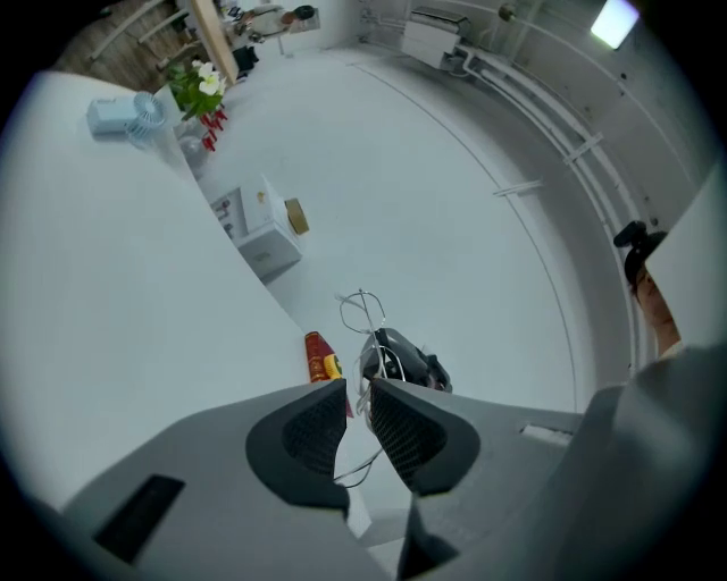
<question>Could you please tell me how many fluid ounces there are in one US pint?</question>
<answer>There are 16 US fluid ounces in one US pint.</answer>
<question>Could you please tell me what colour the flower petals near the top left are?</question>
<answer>White</answer>
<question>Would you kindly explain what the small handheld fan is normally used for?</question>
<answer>It is used to blow air and keep a person cool.</answer>
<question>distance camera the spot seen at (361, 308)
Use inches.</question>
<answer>The depth is 30.4 in.</answer>
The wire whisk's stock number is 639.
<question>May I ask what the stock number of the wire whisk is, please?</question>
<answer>639</answer>
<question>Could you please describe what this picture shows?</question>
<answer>A wide-angle view from above a gripper shows a white surface with various items on it, in a room with pipes along the wall and people at the edges.</answer>
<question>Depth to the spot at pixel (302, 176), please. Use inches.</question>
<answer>About 34.0 in.</answer>
